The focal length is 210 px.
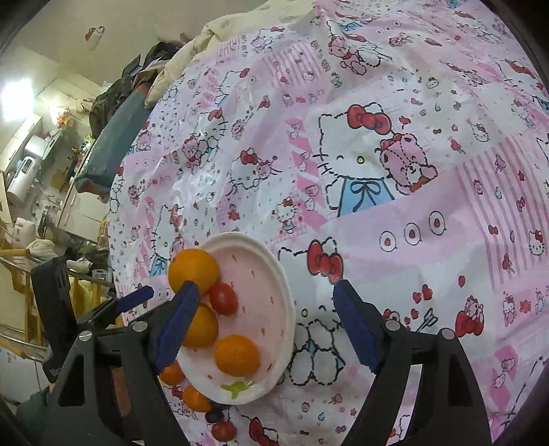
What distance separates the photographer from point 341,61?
7.93 inches

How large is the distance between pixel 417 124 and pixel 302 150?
13.7 cm

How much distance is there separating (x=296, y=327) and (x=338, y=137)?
199mm

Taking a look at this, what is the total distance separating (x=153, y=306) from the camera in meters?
0.301

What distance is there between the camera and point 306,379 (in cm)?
14.8

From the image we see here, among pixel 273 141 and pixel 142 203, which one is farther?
pixel 142 203

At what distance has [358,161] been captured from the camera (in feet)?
0.603

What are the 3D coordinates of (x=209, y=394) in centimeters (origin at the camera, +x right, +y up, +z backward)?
(-6.4, -18.7, -17.8)

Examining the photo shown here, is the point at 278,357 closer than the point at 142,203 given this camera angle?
Yes

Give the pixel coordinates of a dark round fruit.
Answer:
(214, 415)

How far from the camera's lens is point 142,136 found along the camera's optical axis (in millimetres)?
443

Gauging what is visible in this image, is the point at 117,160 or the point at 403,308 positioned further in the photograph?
the point at 117,160

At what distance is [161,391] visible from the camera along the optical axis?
4.4cm

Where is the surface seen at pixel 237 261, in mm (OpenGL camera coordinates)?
(-33, -39, -247)

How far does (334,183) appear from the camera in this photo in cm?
19.6

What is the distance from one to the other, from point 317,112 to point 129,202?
0.451 m

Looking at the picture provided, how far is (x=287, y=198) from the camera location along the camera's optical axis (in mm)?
227

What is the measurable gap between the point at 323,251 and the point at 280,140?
162mm
